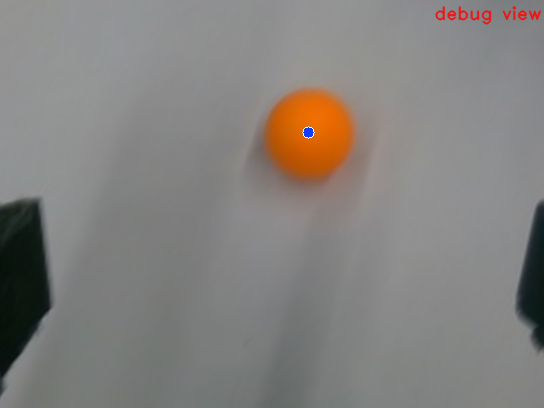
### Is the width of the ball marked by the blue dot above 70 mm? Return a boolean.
False

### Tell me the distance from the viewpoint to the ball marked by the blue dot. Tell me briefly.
Close to 209 mm.

